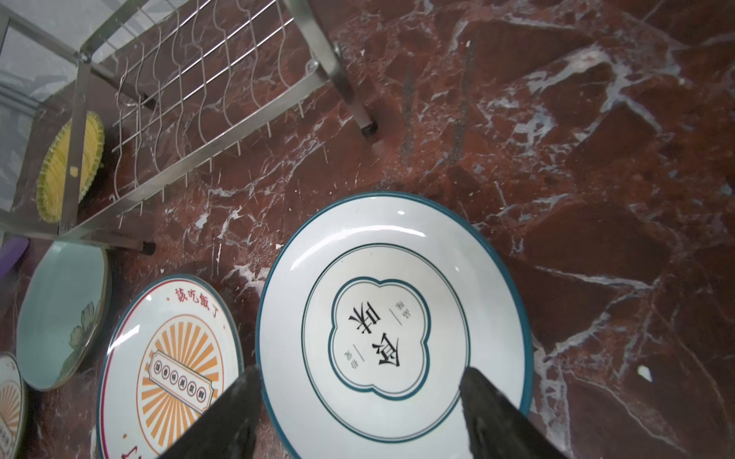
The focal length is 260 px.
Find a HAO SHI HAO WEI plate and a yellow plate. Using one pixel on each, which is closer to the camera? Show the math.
HAO SHI HAO WEI plate: at (391, 303), depth: about 20.2 cm
Yellow plate: at (54, 160), depth: about 45.3 cm
Depths: 20.2 < 45.3
Answer: HAO SHI HAO WEI plate
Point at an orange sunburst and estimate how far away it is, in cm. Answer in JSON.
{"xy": [182, 345], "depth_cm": 27.2}
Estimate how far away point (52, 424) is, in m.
0.337
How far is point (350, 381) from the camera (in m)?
0.202
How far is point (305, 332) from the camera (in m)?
0.223
